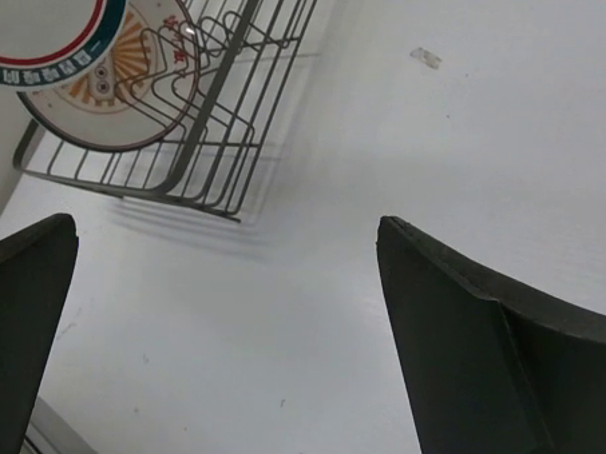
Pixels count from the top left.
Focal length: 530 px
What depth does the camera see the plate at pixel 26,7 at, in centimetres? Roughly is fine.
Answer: 41 cm
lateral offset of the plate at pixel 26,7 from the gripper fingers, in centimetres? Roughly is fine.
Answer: Left by 17 cm
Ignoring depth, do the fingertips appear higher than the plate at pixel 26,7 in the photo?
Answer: No
